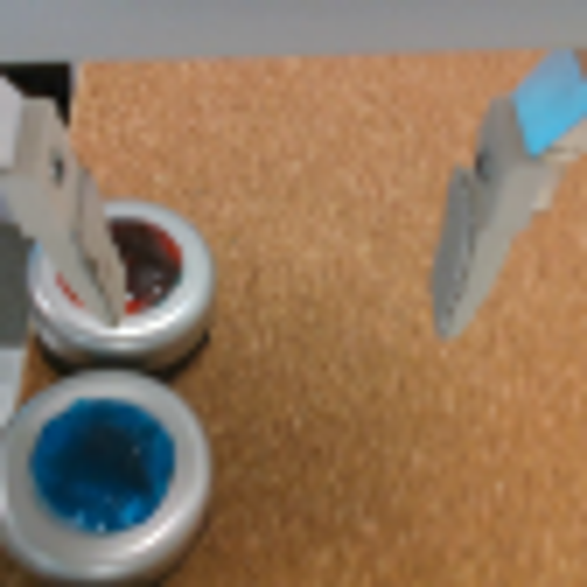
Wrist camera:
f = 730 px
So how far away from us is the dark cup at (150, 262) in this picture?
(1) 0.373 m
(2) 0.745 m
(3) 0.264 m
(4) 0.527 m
(3)
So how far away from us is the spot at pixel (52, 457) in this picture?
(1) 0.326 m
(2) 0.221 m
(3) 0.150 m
(2)
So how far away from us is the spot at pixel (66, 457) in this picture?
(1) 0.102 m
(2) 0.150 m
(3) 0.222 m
(3)
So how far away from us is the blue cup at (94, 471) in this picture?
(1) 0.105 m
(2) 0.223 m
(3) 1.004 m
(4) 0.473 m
(2)
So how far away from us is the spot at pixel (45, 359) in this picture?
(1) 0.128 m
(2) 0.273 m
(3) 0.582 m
(2)
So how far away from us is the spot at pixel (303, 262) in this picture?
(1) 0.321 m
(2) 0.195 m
(1)
